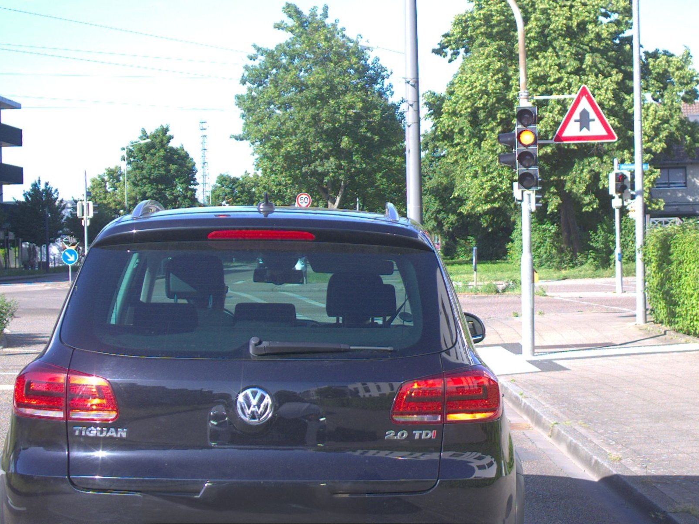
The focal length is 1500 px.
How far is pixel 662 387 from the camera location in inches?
578

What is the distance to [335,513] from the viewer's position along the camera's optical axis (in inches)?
184

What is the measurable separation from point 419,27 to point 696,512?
44586mm

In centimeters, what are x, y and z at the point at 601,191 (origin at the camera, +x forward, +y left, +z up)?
(4900, -825, 231)

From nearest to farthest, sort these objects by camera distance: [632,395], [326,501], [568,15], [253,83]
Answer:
[326,501], [632,395], [568,15], [253,83]

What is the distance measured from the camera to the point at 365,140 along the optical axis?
220 feet

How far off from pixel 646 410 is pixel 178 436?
8.77 metres

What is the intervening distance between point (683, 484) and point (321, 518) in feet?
15.6

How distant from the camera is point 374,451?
4750mm

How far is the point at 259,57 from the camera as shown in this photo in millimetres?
68894

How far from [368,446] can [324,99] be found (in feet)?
204

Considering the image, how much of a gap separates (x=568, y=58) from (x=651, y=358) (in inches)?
1244

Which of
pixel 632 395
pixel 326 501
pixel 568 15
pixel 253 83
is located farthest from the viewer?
pixel 253 83

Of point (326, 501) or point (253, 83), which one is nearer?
point (326, 501)

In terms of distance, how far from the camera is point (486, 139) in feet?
166

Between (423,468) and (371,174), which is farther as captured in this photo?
(371,174)

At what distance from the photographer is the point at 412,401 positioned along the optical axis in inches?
187

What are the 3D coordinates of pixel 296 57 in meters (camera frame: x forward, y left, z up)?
(68.07, 2.41, 9.23)

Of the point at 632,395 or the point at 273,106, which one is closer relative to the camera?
the point at 632,395

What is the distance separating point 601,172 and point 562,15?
550 cm

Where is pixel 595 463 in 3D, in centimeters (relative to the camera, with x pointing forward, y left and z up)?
(1042, -171, -139)

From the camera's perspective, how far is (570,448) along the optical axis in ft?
37.6

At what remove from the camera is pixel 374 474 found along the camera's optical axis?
15.6ft
